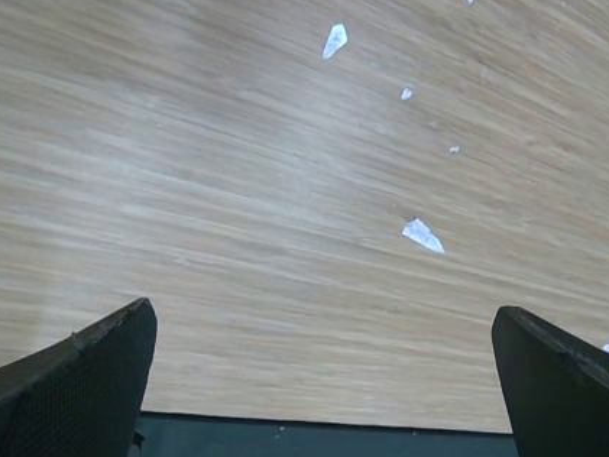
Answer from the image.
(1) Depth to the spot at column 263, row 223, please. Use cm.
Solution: about 29.2 cm
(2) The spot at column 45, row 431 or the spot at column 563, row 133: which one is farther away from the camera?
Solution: the spot at column 563, row 133
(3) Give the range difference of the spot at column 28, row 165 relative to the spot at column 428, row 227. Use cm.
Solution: about -8.1 cm
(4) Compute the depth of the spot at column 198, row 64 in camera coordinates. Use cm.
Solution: about 24.7 cm
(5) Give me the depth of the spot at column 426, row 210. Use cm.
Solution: about 32.0 cm
